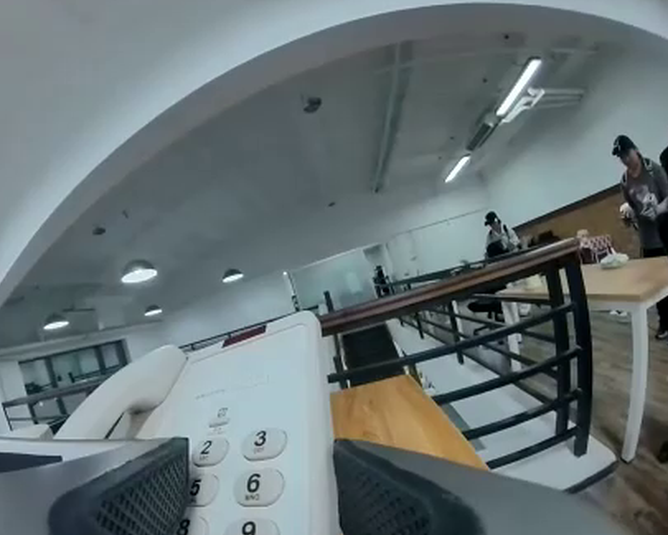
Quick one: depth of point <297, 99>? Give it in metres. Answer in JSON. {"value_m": 3.03}
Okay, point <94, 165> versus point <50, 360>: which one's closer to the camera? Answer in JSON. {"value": "point <94, 165>"}
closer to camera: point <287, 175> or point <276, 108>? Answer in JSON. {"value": "point <276, 108>"}
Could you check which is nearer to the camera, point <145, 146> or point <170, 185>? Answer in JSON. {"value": "point <145, 146>"}
